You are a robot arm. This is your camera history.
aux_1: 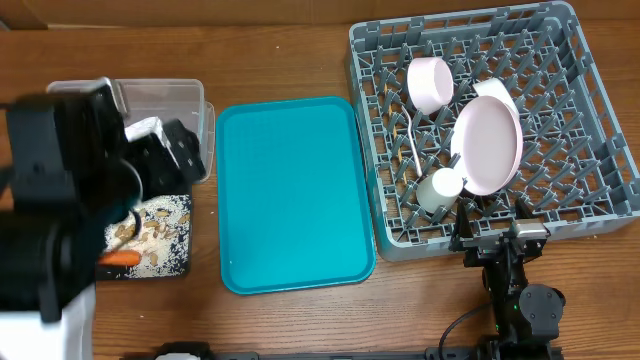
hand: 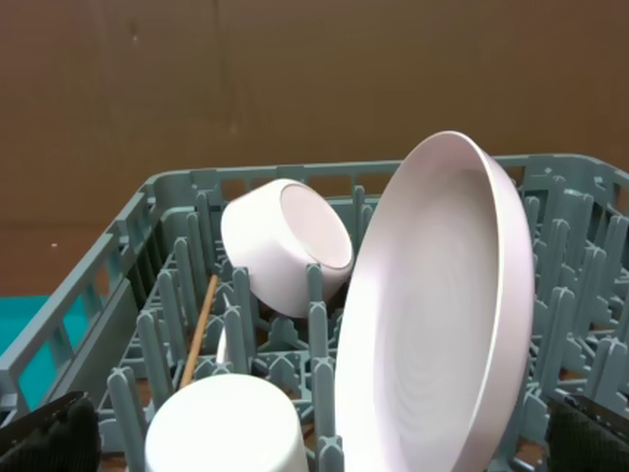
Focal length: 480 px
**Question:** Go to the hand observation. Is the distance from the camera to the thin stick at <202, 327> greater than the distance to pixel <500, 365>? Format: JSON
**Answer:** {"result": true}

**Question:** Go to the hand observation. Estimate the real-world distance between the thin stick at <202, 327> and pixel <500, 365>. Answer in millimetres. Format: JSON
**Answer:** {"result_mm": 290}

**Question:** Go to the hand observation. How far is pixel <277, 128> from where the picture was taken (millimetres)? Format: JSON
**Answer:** {"result_mm": 591}

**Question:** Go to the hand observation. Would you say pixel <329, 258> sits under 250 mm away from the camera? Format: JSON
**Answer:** {"result": false}

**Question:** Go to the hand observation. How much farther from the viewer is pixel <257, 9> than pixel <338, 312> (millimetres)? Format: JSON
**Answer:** {"result_mm": 148}

